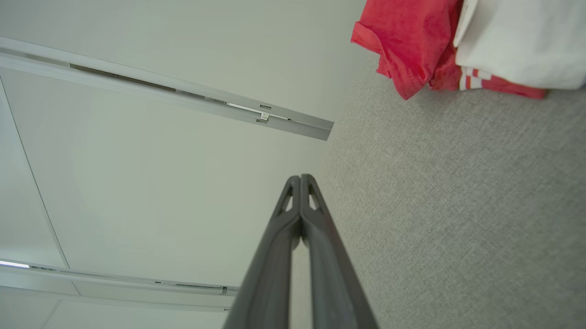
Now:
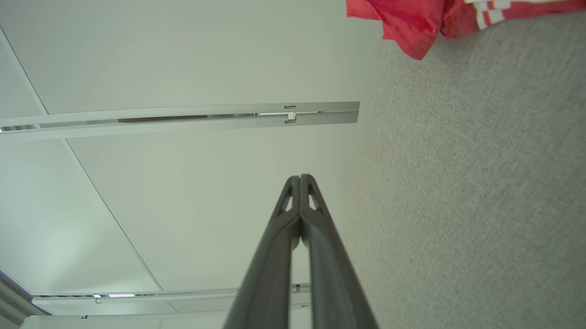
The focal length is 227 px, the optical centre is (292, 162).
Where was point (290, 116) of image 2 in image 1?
[263, 116]
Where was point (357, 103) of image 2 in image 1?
[331, 123]
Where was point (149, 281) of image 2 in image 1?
[55, 255]
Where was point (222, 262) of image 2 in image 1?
[148, 249]
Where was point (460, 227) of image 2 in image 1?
[403, 253]
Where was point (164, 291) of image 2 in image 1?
[69, 269]
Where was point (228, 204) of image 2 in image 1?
[172, 189]
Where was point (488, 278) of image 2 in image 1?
[419, 302]
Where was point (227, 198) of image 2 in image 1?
[173, 182]
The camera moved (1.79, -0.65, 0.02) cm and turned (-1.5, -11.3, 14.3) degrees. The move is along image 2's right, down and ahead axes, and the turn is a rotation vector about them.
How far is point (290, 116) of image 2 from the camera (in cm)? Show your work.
Match in image 1: (263, 116)
Lens distortion: small
Without the rotation = (263, 116) rotated by (1.5, 11.3, -14.3) degrees = (296, 113)
Parallax in x = 296 - 290 = 6 px, too small to triangulate
Depth ≈ 74.2 cm
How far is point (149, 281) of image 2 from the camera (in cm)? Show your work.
Match in image 1: (55, 255)
Lens distortion: too large to triangulate
Depth ≈ 119.6 cm
